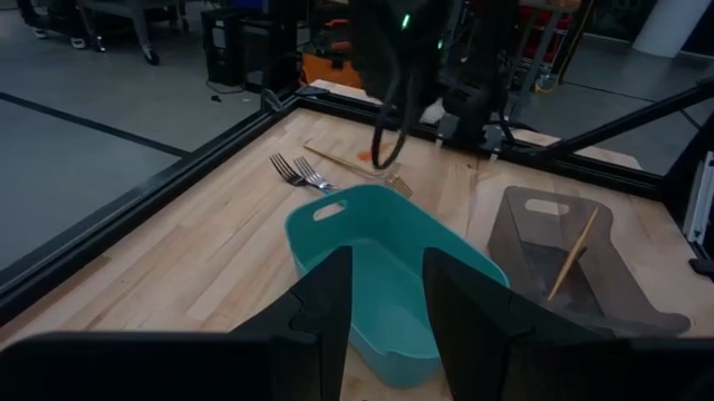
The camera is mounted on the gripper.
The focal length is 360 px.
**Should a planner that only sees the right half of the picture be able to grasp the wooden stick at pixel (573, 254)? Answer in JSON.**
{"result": "yes"}

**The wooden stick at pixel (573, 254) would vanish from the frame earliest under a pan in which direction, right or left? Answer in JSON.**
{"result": "left"}

